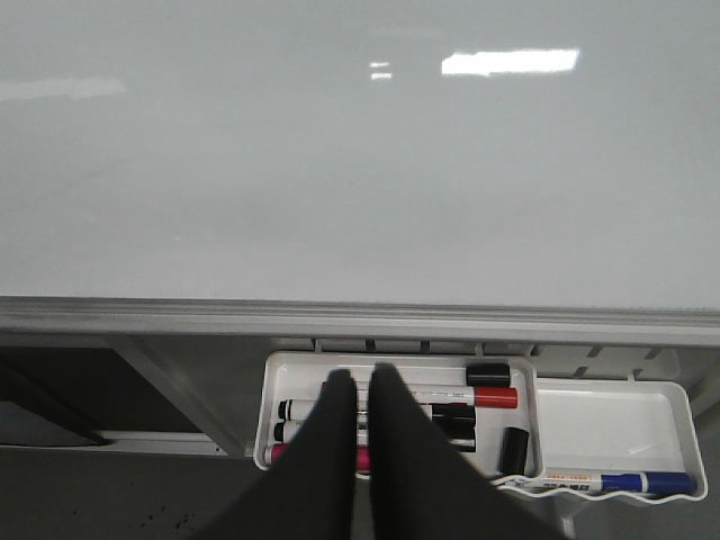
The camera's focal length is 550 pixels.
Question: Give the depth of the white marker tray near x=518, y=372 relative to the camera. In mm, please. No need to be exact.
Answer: Approximately 408 mm.

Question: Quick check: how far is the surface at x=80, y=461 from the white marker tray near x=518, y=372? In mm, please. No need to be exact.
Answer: Approximately 962 mm.

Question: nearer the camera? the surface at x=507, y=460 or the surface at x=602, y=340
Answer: The surface at x=602, y=340.

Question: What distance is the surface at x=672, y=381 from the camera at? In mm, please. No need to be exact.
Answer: Approximately 423 mm.

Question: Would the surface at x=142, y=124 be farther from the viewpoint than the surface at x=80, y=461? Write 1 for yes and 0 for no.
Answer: 0

